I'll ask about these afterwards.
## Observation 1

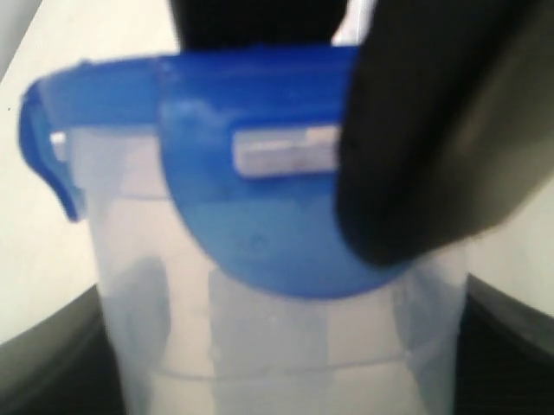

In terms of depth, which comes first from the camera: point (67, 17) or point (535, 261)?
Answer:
Point (535, 261) is nearer.
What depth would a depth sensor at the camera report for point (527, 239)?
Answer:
Roughly 21.5cm from the viewpoint.
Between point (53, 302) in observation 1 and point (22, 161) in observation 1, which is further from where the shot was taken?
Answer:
I'd go with point (22, 161) in observation 1.
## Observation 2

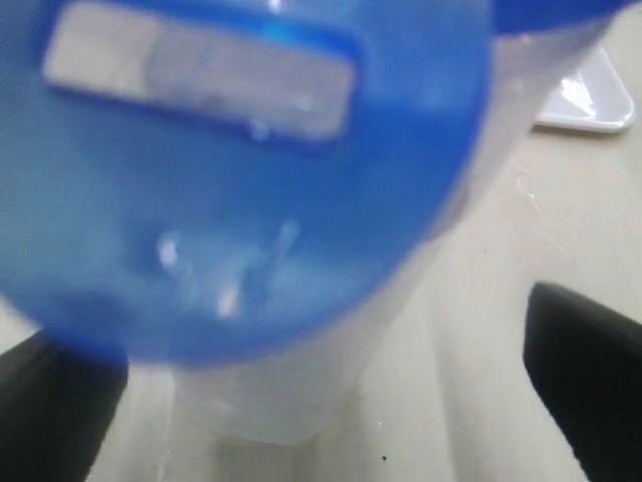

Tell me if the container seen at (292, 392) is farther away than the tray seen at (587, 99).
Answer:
No.
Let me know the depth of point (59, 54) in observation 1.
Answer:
Close to 41.8cm.
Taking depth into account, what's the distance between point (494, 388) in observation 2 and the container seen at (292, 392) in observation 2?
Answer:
Roughly 7.8cm in a straight line.
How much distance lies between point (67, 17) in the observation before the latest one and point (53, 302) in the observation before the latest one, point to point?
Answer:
Best guess: 29.9cm.
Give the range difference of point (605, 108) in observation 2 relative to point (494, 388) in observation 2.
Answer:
About 11.4cm further away.
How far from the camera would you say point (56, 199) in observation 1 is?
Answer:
It's 33.6cm away.
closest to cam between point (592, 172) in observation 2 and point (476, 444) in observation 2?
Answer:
Going with point (476, 444) in observation 2.
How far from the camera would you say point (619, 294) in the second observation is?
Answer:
Close to 22.7cm.
